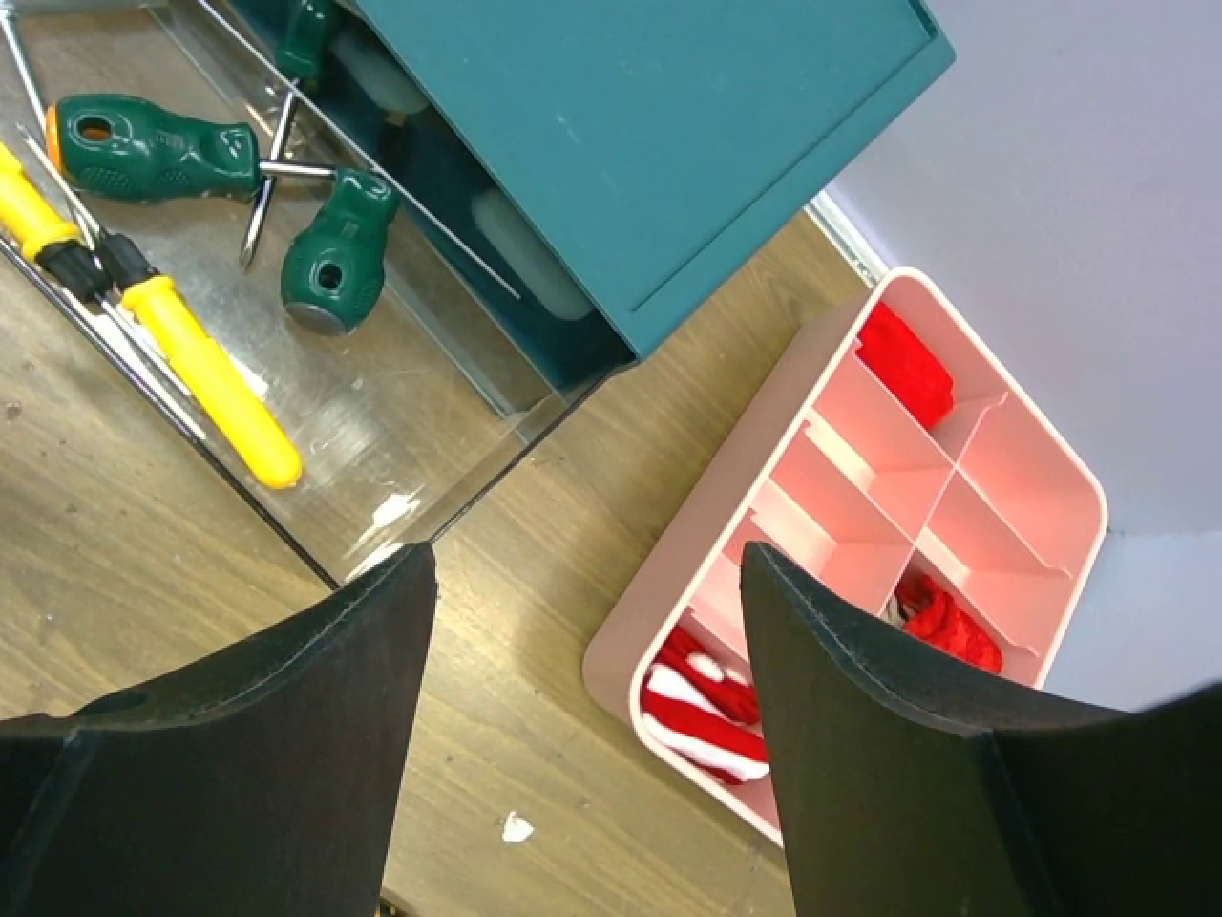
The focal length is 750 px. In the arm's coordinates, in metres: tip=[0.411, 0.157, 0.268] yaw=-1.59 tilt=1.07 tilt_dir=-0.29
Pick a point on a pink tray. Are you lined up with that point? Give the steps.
Pink tray: pixel (825, 472)
Where the gripper would land if it went straight down: (385, 563)
Offset right in the picture ≈ 0.232 m
Offset up in the picture ≈ 0.049 m
Picture right, in the arm's axes = (cos(yaw), sin(yaw)) = (cos(-1.59), sin(-1.59)) = (-0.019, -1.000)
Picture up, in the arm's axes = (-sin(yaw), cos(yaw)) = (1.000, -0.019)
Move = offset right × picture right + offset up × picture up = 0.232 × (-0.019, -1.000) + 0.049 × (1.000, -0.019) = (0.045, -0.233) m
New position = tip + move = (0.411, 0.157) + (0.045, -0.233) = (0.456, -0.076) m
Distance to move = √(0.045² + (-0.233)²) = 0.237 m
Lined up (within 0.02 m)? 0.237 ≥ 0.02, so no
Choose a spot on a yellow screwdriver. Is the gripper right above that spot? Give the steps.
Yellow screwdriver: pixel (31, 220)
Where the gripper would land if it went straight down: (385, 563)
Offset right in the picture ≈ -0.129 m
Offset up in the picture ≈ 0.111 m
Picture right, in the arm's axes = (cos(yaw), sin(yaw)) = (cos(-1.59), sin(-1.59)) = (-0.019, -1.000)
Picture up, in the arm's axes = (-sin(yaw), cos(yaw)) = (1.000, -0.019)
Move = offset right × picture right + offset up × picture up = -0.129 × (-0.019, -1.000) + 0.111 × (1.000, -0.019) = (0.113, 0.127) m
New position = tip + move = (0.411, 0.157) + (0.113, 0.127) = (0.524, 0.284) m
Distance to move = √(0.113² + 0.127²) = 0.170 m
Lined up (within 0.02 m)? 0.170 ≥ 0.02, so no
